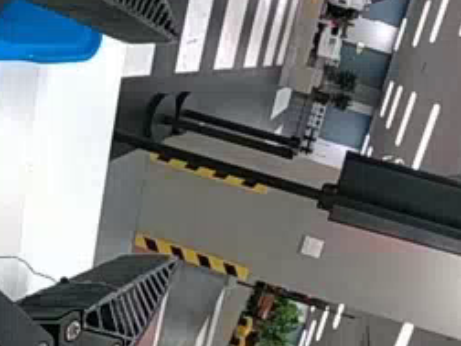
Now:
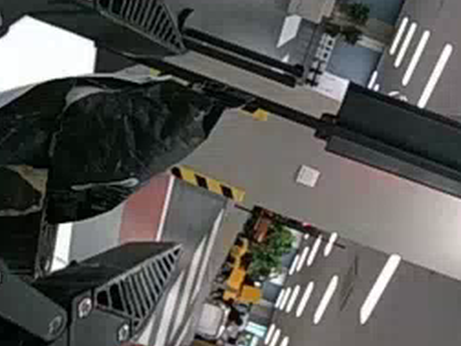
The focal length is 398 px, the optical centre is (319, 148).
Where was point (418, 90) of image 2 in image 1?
[411, 150]
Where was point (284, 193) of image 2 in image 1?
[288, 266]
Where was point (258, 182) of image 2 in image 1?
[261, 257]
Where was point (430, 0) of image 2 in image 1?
[413, 64]
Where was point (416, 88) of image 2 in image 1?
[409, 148]
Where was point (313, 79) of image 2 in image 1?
[307, 147]
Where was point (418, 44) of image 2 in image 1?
[406, 106]
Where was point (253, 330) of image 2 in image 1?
out of view
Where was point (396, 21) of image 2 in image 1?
[382, 85]
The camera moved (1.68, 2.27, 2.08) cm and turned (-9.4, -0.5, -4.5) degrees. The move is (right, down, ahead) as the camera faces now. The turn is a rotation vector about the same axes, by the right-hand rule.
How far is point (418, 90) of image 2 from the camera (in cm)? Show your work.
Same point in image 1: (411, 150)
Lens distortion: small
Without the rotation = (411, 150) rotated by (9.4, 0.5, 4.5) degrees = (418, 92)
Disparity in y = 92 - 90 = 2 px, too small to triangulate
Depth ~ 652.0 cm
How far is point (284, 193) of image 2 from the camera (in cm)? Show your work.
Same point in image 1: (288, 266)
Lens distortion: small
Without the rotation = (288, 266) rotated by (9.4, 0.5, 4.5) degrees = (286, 195)
Disparity in x = 286 - 284 = 2 px, too small to triangulate
Depth ~ 253.8 cm
